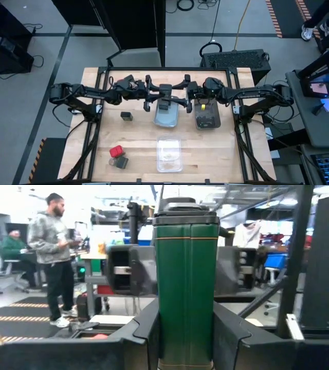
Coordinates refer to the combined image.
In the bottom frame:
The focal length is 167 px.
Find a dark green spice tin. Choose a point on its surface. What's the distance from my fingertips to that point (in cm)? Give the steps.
Where the fingertips would meet: at (181, 308), depth ~ 11.0 cm
Dark green spice tin: at (185, 277), depth ~ 7.9 cm
Forward = object depth - fingertip depth = 7.9 - 11.0 = -3.1 cm
Right of the fingertips ~ -0.1 cm
Down from the fingertips ~ -2.0 cm
Straight-line distance = sqrt(forward**2 + right**2 + down**2) = sqrt((-3.1)**2 + (-0.1)**2 + (-2.0)**2) = 3.7 cm
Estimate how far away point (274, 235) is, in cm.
381.0
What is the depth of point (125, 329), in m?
0.066
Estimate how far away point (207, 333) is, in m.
0.082
